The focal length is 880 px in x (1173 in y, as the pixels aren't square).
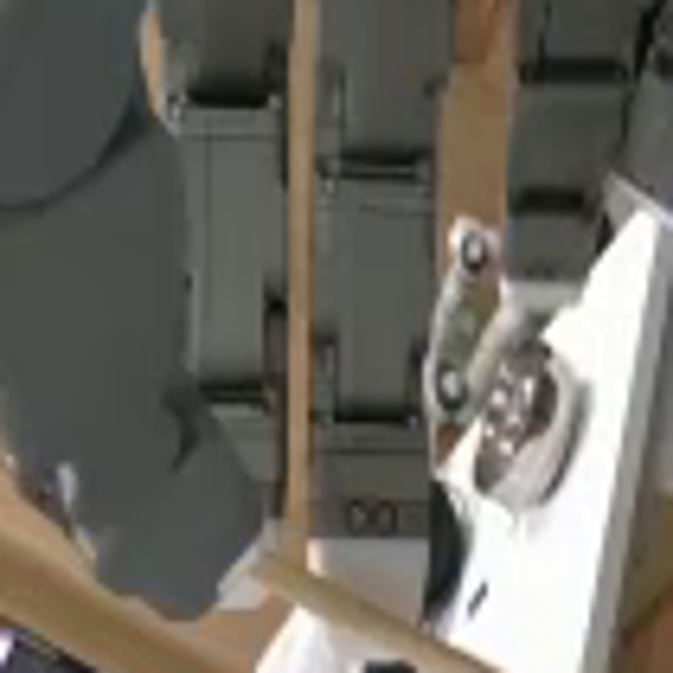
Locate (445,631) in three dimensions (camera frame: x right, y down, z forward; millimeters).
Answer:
(106, 216, 840)

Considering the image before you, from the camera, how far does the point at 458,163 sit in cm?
328.7

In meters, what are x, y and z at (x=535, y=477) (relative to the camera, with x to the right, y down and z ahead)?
(0.156, 0.084, 0.681)

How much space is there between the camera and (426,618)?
866mm

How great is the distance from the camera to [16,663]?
0.830 meters

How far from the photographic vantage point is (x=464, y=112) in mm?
3356

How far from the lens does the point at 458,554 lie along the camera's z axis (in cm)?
86.9

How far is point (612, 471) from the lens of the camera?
59.9 cm

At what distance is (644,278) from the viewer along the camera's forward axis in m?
0.662

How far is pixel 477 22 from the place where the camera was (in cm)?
329.1

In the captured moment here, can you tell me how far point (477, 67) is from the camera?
3418mm
